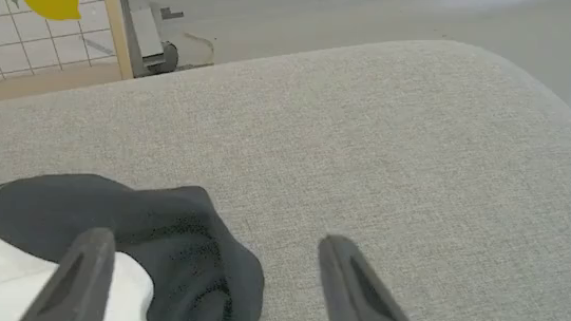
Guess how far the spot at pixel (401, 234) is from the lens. I'd estimate 28.4 centimetres.
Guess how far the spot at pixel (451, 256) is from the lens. I'd estimate 28.0 centimetres.
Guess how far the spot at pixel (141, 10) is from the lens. I'd estimate 99.6 centimetres.
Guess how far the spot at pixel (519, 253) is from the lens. I'd estimate 28.8 centimetres.
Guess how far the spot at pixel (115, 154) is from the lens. I'd estimate 31.0 centimetres.
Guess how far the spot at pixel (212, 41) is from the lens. I'd estimate 106.5 centimetres.
